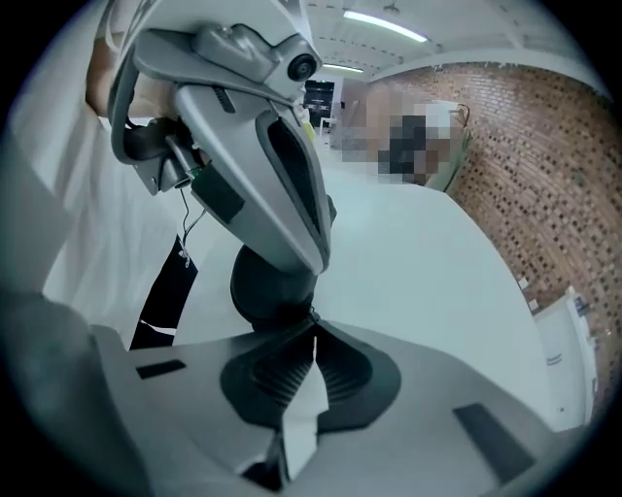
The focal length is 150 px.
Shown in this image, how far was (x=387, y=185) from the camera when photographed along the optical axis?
1.108 feet

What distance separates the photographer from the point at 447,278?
0.177 meters

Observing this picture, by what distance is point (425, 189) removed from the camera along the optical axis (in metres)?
0.361

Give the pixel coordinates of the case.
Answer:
(267,285)

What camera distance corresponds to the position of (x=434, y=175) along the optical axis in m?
1.318

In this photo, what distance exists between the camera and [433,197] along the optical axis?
0.334 metres

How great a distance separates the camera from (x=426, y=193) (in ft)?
1.128
